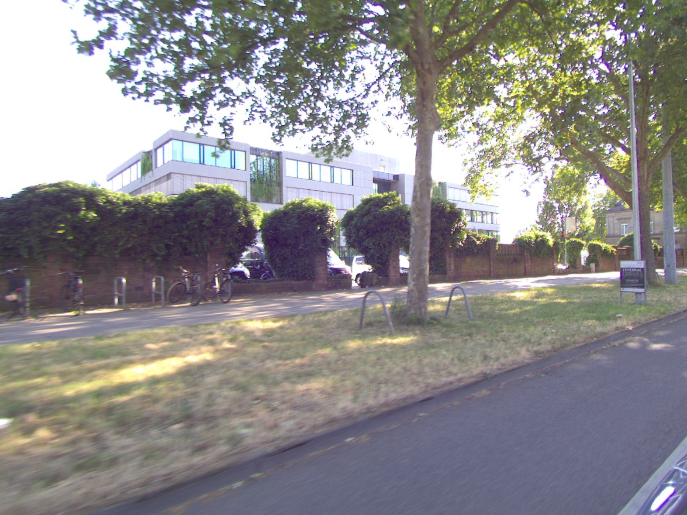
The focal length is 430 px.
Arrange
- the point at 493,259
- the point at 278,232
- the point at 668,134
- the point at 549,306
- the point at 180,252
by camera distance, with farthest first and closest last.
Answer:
the point at 493,259
the point at 668,134
the point at 278,232
the point at 180,252
the point at 549,306

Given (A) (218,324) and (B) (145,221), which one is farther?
(B) (145,221)

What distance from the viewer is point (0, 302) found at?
37.8ft

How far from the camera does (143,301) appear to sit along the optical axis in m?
13.2

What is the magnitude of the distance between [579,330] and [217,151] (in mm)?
8334

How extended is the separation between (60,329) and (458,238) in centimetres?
2096

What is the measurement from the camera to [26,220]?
1174 centimetres

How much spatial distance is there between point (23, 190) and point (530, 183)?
2575cm

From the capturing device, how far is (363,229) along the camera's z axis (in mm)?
21218

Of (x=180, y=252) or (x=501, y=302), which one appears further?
(x=180, y=252)

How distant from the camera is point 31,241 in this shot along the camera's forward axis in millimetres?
11681

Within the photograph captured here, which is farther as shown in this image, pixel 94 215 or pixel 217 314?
pixel 94 215

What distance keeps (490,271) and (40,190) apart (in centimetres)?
2382

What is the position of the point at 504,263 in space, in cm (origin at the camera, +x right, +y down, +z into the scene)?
(1065, 39, 2873)

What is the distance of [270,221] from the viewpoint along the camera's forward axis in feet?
59.7

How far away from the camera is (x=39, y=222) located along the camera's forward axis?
11.7 m

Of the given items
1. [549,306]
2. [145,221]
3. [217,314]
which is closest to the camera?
[217,314]

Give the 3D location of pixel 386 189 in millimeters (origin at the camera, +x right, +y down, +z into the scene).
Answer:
(2164, -3297, 21906)

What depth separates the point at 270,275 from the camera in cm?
2001

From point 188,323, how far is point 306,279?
9.32 m

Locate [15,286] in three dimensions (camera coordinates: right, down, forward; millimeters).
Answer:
(-7434, 623, 9772)

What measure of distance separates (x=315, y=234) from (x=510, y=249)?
671 inches

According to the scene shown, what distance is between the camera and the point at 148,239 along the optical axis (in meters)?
13.8
